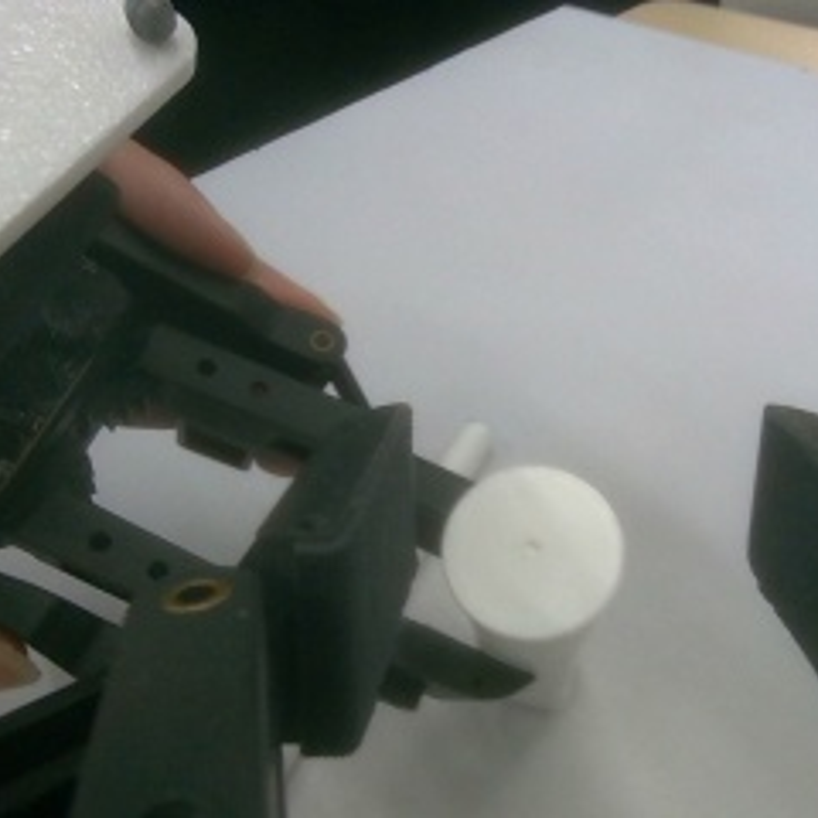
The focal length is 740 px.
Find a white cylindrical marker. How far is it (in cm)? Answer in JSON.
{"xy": [533, 533], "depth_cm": 11.2}
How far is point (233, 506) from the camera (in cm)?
24.5
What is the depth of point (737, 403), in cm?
24.7
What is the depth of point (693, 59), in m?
0.436
